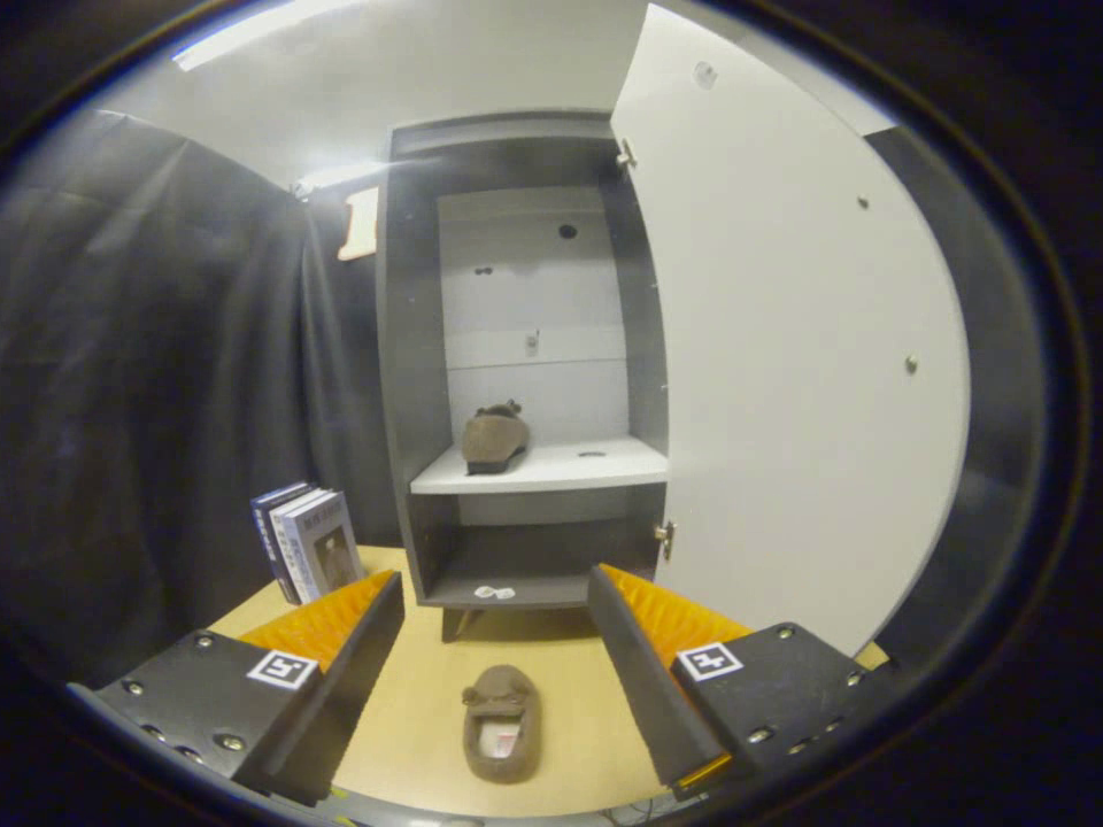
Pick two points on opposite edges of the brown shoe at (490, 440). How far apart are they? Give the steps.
Physical span ≈ 9.4 cm
Edge pixels: (462, 448), (528, 430)
Span in the image = √((528 − 462)² + (448 − 430)²) = 68 px
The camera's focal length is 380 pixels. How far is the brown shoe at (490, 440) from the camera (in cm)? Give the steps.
Depth = focal length × physical span / span in the image = 380 × 9.4 / 68 = 52.5 cm
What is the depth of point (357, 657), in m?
0.083
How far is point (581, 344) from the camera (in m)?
0.719
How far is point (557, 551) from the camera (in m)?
0.649
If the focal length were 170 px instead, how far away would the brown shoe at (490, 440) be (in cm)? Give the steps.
Depth = focal length × physical span / span in the image = 170 × 9.4 / 68 = 23.5 cm
